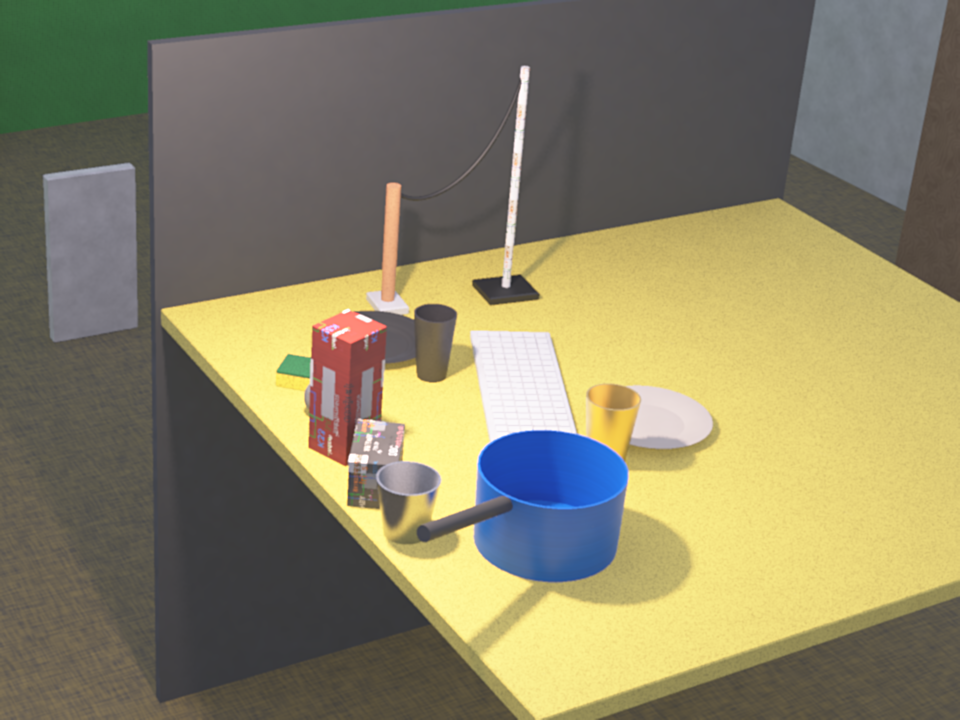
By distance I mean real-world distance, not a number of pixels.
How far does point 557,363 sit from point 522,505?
0.594m

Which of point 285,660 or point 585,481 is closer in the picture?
point 585,481

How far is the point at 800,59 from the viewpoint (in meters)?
3.422

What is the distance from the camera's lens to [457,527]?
7.188 ft

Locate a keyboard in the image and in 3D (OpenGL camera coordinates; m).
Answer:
[520,382], at (0.063, -0.035, -2.763)

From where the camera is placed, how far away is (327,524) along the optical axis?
3319 millimetres

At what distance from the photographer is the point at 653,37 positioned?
3.212m

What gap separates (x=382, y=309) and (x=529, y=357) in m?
0.278

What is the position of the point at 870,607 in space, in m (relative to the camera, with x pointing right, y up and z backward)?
(0.507, -0.321, -2.324)

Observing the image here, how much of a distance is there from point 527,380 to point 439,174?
50.5cm

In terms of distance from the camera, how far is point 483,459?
2.386 metres

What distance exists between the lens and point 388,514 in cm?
235.3

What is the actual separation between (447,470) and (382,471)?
0.628ft

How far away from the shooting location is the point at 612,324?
300.2 cm

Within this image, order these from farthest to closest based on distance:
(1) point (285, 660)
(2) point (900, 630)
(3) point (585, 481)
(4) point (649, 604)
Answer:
(2) point (900, 630)
(1) point (285, 660)
(3) point (585, 481)
(4) point (649, 604)

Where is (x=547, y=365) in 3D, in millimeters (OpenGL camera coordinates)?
(106, -9, -2819)

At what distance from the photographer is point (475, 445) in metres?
2.615

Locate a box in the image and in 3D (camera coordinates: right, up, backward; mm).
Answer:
(370, 458), at (-148, -133, -2422)

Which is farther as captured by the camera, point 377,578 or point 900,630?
point 900,630
